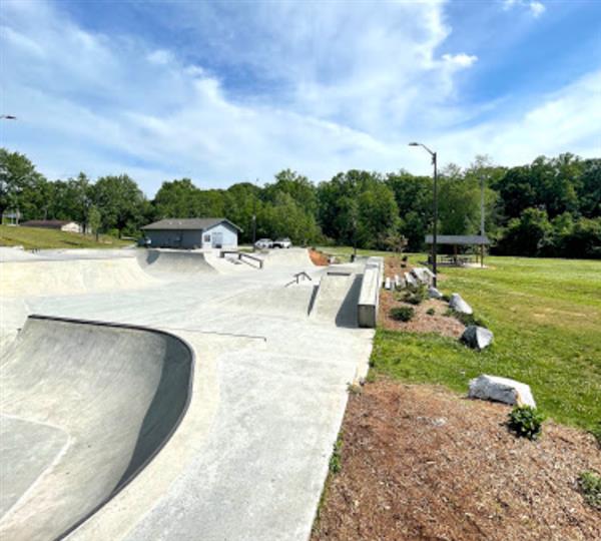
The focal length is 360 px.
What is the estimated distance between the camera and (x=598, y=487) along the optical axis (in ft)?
12.1

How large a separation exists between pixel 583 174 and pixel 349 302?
3113 inches

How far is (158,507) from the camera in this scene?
3.64 metres

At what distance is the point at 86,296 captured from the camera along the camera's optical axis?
15945 mm

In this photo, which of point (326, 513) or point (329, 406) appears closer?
point (326, 513)

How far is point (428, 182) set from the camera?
6919 centimetres

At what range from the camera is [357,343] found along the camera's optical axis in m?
9.44

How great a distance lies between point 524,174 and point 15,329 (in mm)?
83816

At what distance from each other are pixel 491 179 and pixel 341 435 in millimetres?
78471

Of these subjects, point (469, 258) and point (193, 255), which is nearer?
point (193, 255)

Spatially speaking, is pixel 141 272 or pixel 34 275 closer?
pixel 34 275

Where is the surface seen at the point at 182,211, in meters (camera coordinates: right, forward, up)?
(-21.39, 66.06, 10.65)

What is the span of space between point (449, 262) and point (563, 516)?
35014 mm

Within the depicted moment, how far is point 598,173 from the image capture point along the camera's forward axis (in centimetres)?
6681

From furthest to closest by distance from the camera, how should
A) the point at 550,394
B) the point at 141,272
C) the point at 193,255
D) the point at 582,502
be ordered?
the point at 193,255 > the point at 141,272 > the point at 550,394 > the point at 582,502

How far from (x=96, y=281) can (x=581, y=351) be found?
19.3m

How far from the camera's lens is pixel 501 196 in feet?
237

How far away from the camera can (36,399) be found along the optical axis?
7965mm

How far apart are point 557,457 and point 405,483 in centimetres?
192

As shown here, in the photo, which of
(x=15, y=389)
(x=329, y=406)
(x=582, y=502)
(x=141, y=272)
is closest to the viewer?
(x=582, y=502)

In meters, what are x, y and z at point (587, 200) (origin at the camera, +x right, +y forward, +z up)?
(50.97, 64.56, 12.36)

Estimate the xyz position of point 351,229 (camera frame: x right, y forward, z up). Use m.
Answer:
(9.37, 67.38, 7.52)

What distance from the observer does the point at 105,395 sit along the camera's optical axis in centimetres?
755
